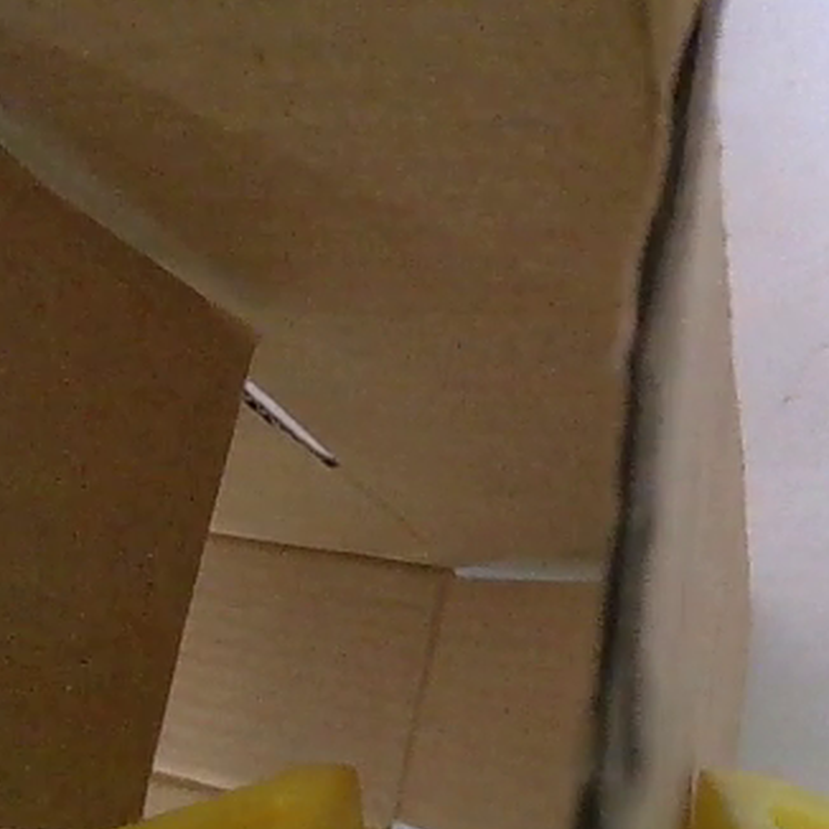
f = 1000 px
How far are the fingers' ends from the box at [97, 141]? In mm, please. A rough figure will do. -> 69 mm
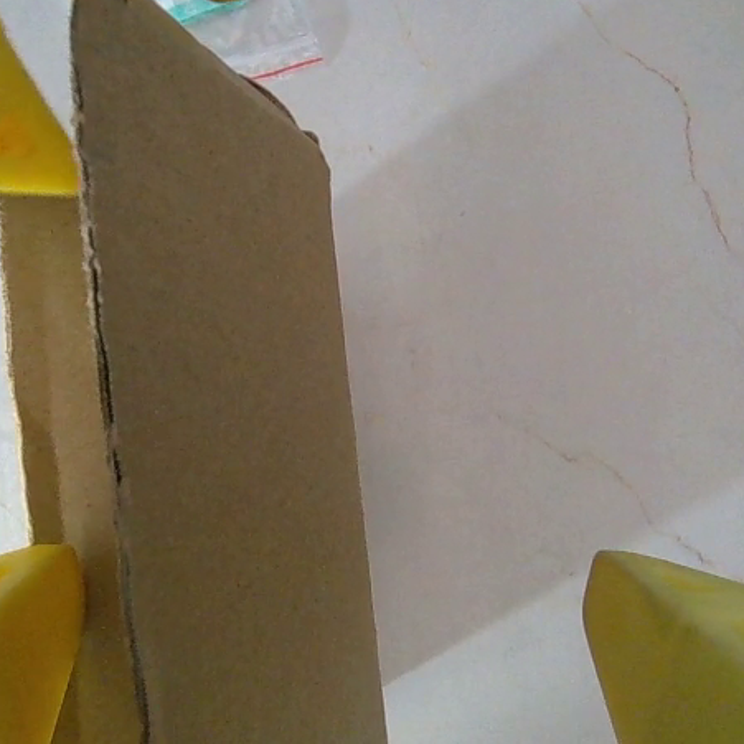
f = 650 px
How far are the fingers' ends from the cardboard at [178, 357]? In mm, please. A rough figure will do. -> 43 mm
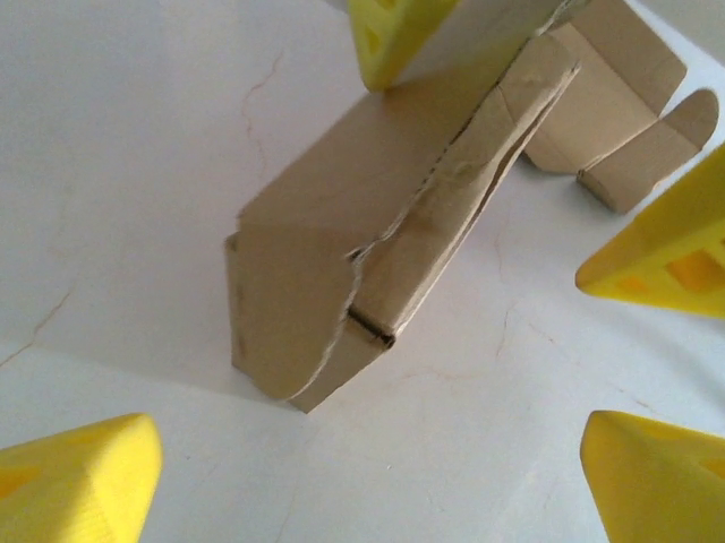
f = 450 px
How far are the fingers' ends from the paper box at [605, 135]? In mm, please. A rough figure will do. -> 403 mm
